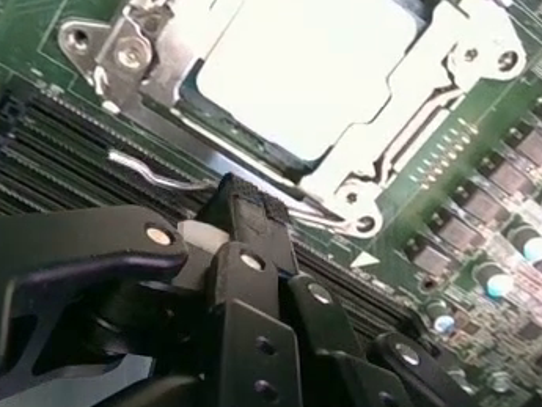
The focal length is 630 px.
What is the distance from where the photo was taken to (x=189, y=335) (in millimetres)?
114

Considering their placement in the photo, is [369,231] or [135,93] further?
[369,231]

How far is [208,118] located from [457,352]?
0.121 m

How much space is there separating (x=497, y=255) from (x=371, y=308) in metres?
0.042

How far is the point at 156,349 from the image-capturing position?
11.3cm

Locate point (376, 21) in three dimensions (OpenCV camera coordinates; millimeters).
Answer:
(25, -43, 155)

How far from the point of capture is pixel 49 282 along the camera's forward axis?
0.292 ft

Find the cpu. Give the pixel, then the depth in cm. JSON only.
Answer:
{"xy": [321, 35], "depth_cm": 15.4}

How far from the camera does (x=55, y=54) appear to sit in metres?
0.153

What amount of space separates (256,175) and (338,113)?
0.027 metres

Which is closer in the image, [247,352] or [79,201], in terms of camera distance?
[247,352]

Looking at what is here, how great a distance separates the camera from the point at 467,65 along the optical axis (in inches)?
6.47

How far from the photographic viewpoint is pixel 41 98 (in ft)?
0.505

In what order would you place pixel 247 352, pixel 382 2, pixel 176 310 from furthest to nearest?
pixel 382 2
pixel 176 310
pixel 247 352

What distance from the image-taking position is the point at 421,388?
0.113 m

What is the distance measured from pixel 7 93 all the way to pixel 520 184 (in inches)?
5.47

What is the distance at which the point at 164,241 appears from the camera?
0.379ft

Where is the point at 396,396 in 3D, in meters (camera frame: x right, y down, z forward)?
(0.020, 0.031, 0.099)
